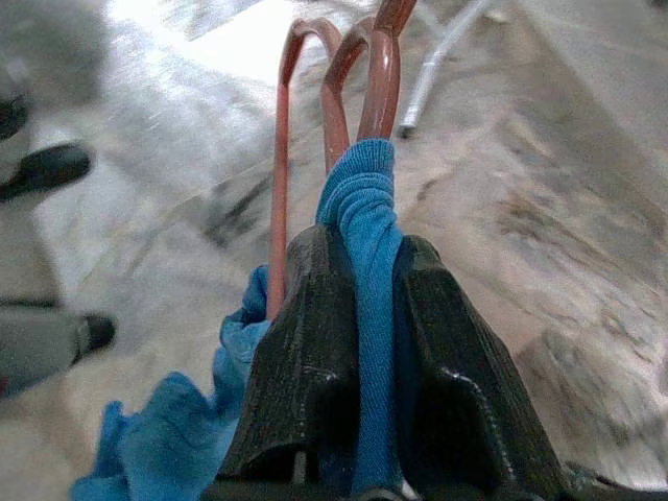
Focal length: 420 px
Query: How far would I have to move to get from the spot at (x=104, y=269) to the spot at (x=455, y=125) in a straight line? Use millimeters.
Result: 867 mm
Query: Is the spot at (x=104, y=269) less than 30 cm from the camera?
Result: no
